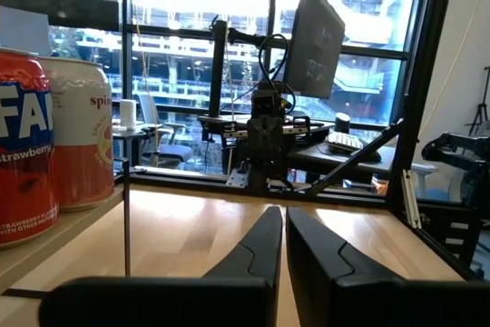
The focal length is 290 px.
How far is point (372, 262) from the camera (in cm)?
6.5
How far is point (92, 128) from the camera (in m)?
0.239
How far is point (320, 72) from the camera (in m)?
1.276
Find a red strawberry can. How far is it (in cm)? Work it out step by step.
Location: (1, 145)
Endpoints: (9, 49), (9, 244)
Apparent size = 244 − 49 = 195 px
True size ≈ 11.5 cm
Distance from the camera = focal length × true size ÷ apparent size = 290 × 11.5 ÷ 195 = 17.1 cm
